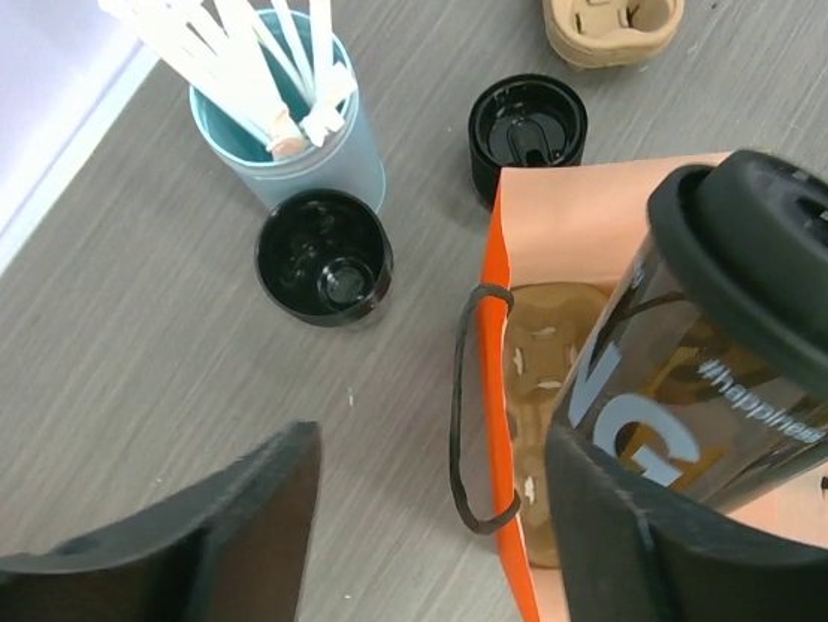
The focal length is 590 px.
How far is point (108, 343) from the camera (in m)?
0.512
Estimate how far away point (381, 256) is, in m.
0.426
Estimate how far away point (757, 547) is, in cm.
7.0
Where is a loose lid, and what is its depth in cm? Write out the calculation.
Position in the image: (528, 126)
Endpoints: (471, 152), (580, 103)
Apparent size = √((580 − 471)² + (152 − 103)²) = 120 px
Physical size ≈ 8.9 cm
Depth = focal length × physical size / apparent size = 590 × 8.9 / 120 = 43.8 cm
